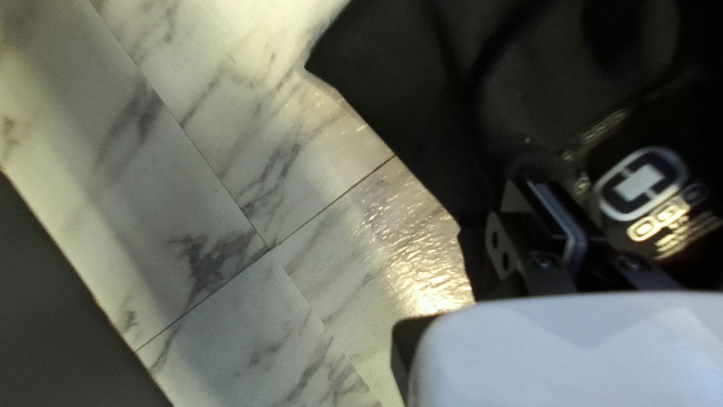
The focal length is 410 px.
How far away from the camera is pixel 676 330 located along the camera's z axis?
71 millimetres

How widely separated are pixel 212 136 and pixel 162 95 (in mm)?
46

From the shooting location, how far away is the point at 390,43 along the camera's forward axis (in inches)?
8.81

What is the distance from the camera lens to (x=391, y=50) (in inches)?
8.83

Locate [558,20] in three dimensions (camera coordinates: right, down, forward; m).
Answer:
(0.093, -0.092, 0.195)

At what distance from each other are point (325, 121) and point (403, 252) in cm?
9.6

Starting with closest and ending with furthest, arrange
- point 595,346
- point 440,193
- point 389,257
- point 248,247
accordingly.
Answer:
point 595,346, point 440,193, point 389,257, point 248,247

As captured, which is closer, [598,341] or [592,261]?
[598,341]

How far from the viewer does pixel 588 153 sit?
198 millimetres

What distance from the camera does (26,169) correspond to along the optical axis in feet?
1.049

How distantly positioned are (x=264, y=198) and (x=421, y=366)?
22.2cm

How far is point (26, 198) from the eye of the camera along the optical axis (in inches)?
12.82

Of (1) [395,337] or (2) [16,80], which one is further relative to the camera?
(2) [16,80]

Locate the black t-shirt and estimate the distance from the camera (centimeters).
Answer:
[429, 85], 22.4 centimeters

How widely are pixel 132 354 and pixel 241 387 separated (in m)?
0.102

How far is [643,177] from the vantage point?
189mm

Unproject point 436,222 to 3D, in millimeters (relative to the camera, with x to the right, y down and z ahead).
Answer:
(45, 6, 252)

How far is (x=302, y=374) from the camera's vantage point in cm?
29.5
